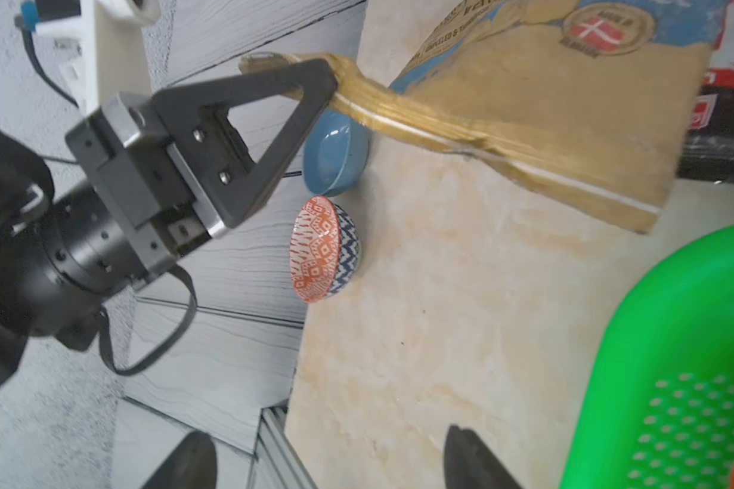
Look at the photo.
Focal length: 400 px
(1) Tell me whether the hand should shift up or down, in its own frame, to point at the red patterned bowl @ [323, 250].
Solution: You'd move down.
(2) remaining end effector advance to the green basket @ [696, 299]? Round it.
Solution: 2 inches forward.
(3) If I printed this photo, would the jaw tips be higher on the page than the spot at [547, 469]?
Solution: Yes.
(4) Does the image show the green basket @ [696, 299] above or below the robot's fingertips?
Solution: The green basket @ [696, 299] appears above the robot's fingertips in the image.
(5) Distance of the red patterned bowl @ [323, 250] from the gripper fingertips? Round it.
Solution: Around 15 inches, I'd say.
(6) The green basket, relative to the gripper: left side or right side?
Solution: The answer is right.
